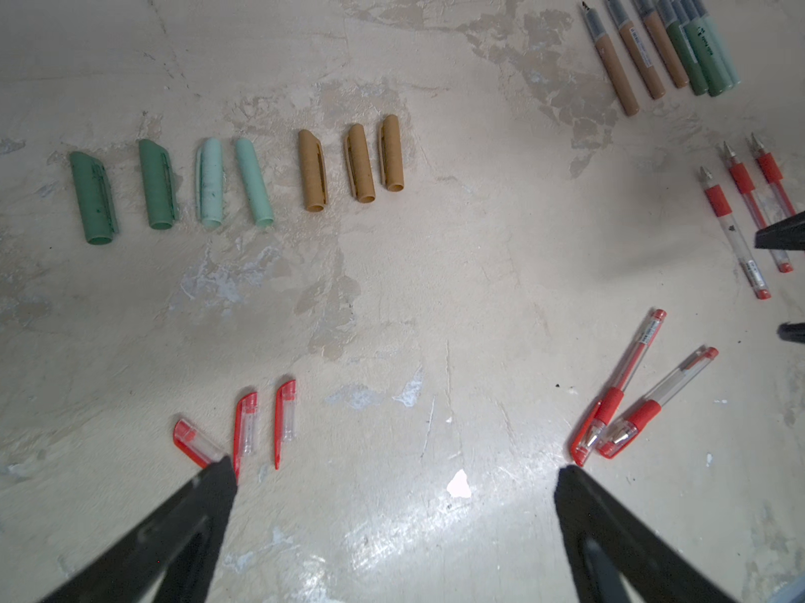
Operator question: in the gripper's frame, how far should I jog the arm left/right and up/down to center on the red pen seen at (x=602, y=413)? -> To line the gripper up with the red pen seen at (x=602, y=413) in its own frame, it should move 16.7 centimetres right and 11.2 centimetres down.
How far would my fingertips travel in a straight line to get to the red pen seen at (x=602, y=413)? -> The fingertips are 24.2 centimetres from the red pen seen at (x=602, y=413).
